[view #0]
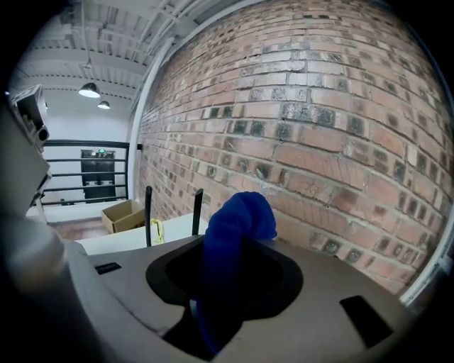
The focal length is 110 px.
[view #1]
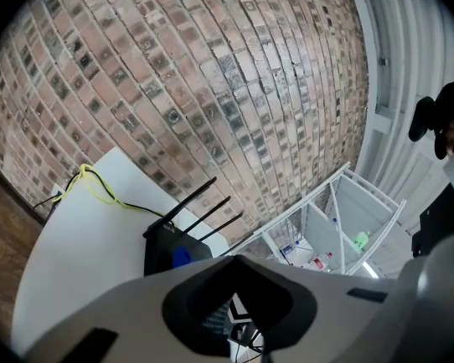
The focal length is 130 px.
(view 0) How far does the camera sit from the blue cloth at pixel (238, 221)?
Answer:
I'd say 0.097 m.
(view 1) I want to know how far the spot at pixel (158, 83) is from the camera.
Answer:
Roughly 0.326 m from the viewpoint.
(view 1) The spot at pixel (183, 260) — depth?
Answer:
Estimated at 0.234 m.
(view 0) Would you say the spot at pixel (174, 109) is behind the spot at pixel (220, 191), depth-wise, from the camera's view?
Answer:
yes
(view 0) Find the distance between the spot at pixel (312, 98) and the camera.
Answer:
0.205 m.
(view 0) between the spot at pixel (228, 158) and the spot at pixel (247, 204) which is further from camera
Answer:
The spot at pixel (228, 158) lies farther out.
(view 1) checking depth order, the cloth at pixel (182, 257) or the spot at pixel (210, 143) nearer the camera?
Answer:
The cloth at pixel (182, 257), by the look of it.
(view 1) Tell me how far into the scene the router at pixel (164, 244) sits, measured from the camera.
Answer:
Looks like 0.270 m.
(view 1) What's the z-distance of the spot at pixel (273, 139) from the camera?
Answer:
Depth: 0.582 m.
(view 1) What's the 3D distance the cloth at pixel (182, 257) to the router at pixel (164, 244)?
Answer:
The distance is about 0.064 m.
